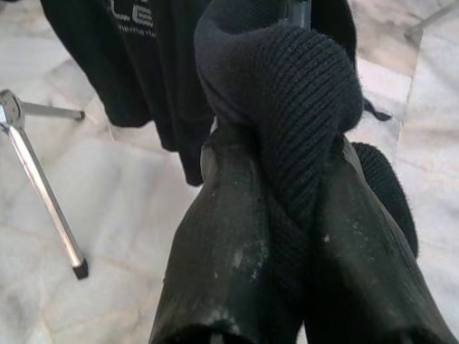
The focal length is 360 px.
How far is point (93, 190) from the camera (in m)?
0.90
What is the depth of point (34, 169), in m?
0.70
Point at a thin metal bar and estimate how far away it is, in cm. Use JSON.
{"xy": [16, 135], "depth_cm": 68.0}
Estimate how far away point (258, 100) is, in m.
0.07
